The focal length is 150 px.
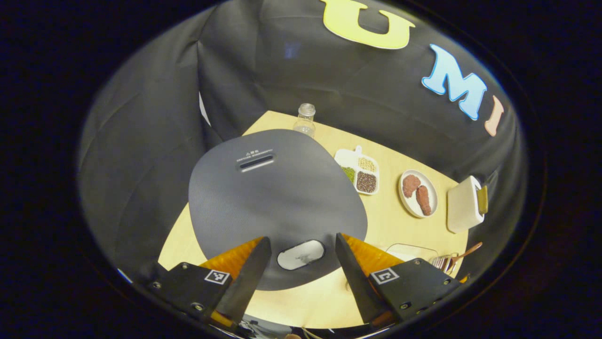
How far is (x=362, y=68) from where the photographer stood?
0.382 m

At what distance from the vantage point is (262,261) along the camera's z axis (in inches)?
4.78

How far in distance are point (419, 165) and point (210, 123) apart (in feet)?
3.972

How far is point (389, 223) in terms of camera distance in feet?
1.294

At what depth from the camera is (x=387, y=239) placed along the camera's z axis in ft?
1.186

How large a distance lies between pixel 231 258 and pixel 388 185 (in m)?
0.546

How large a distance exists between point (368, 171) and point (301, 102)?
0.430 m

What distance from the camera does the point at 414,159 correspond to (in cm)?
61.3

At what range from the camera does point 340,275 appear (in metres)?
0.282

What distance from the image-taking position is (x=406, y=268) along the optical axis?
2.38 inches

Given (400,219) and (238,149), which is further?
(400,219)

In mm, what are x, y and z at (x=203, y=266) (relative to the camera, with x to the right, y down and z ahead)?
(-74, 79, 73)

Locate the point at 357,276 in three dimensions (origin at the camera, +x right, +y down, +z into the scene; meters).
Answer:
(0.040, 0.083, 0.078)

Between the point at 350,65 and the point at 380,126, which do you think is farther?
the point at 380,126

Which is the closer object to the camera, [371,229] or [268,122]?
[371,229]

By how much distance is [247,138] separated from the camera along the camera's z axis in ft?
0.813

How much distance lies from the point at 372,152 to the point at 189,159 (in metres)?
0.936

